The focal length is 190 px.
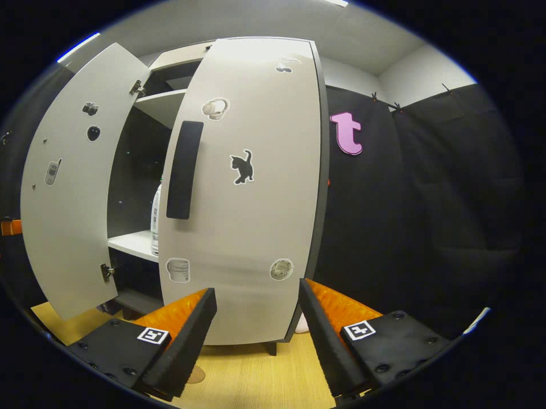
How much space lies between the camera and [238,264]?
29.9cm

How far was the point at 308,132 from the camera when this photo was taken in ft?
1.080

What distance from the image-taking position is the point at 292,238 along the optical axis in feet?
1.063

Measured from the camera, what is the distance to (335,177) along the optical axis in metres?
0.917

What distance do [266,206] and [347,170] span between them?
2.536ft

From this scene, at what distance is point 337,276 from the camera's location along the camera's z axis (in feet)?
2.937

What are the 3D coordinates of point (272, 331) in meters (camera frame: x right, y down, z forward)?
(0.010, 0.331, 0.324)

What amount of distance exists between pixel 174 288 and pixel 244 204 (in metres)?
0.221

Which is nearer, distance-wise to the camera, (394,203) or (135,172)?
(135,172)

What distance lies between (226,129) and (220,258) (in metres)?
0.258

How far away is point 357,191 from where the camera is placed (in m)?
0.916

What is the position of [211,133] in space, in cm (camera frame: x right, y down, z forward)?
(-10.4, -14.2, 28.0)

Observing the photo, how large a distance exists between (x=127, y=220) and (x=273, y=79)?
596 millimetres

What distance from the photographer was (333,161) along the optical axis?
0.921 m

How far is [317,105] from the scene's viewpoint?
13.15 inches

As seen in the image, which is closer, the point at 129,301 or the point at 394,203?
the point at 129,301

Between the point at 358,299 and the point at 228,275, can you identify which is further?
the point at 358,299
